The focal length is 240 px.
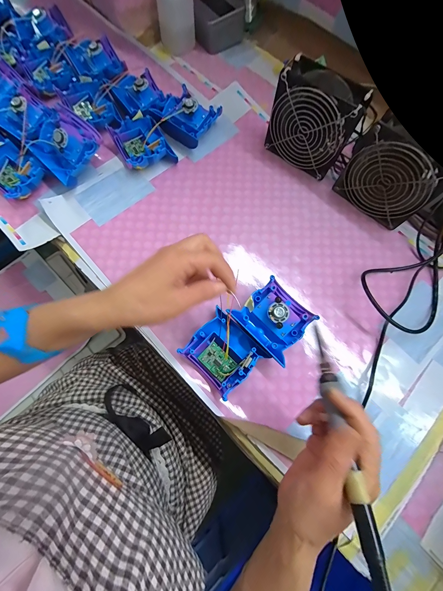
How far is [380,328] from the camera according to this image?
1.117 ft

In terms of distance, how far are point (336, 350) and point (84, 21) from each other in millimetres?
754

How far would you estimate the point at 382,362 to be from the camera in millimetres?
326

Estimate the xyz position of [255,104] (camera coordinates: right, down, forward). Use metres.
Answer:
(0.064, -0.354, 0.443)

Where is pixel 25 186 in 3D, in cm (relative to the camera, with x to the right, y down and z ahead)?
(-28.6, -16.0, 35.1)

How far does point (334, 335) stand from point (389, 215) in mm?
203

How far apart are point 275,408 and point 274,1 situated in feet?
2.435

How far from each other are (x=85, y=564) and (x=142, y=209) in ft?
1.251

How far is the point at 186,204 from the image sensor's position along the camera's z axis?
38.8cm

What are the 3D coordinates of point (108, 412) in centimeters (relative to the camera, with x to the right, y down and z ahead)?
(-17.8, 18.6, 37.9)

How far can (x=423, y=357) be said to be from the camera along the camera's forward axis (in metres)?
0.330

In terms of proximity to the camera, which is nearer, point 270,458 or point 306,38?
point 270,458

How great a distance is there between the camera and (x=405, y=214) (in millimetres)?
347

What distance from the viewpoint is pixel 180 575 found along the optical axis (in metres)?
0.198

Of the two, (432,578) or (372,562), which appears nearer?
(372,562)

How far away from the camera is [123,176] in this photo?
0.392 m

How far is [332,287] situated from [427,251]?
0.538 ft

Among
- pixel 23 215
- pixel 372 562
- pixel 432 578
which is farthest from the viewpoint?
pixel 23 215

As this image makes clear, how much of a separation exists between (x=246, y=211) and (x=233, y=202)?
2.6 cm

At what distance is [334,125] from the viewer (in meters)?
0.323

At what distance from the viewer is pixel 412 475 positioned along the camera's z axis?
0.289 meters

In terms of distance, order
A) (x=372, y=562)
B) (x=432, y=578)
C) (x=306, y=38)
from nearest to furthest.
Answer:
(x=372, y=562) → (x=432, y=578) → (x=306, y=38)

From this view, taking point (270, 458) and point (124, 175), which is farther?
point (124, 175)
